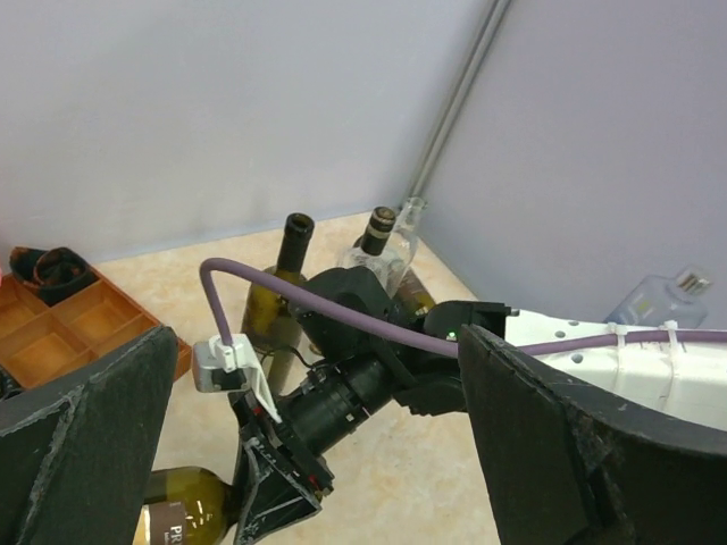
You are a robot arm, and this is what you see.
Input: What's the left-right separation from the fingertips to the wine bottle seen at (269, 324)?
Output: 5.2 cm to the left
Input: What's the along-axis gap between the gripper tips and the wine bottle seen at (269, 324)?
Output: ~23.1 cm
